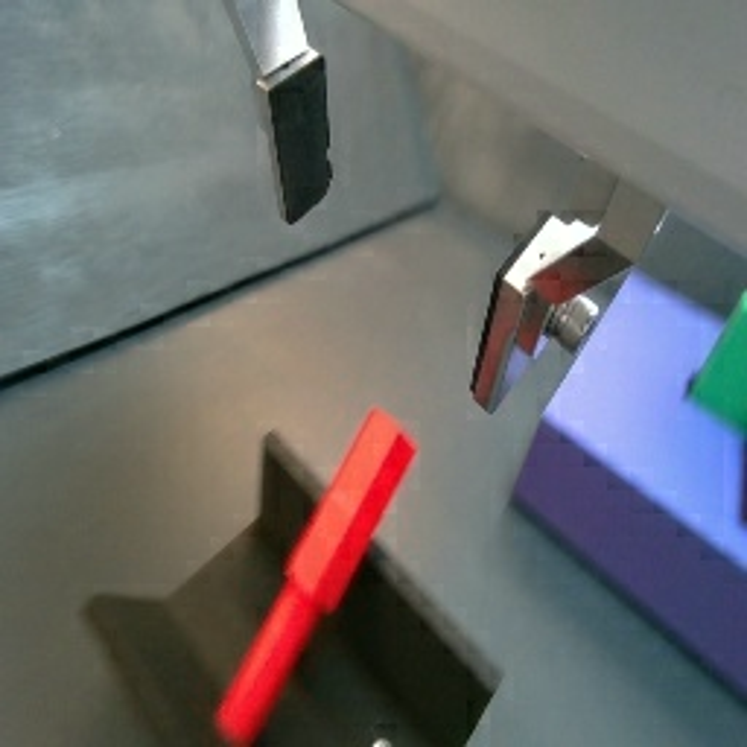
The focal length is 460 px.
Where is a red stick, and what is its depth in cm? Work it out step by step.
Location: (337, 541)
Endpoints: (286, 566), (343, 595)
Size in the image = √((343 - 286)² + (595 - 566)²) = 64 px
Real size ≈ 2.2 cm
Depth = focal length · real size / size in the image = 460 · 2.2 / 64 = 15.8 cm
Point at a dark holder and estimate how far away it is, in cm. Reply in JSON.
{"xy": [386, 666], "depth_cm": 18.7}
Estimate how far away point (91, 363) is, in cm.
28.0
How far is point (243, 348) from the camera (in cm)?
32.0
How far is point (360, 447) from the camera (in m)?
0.168
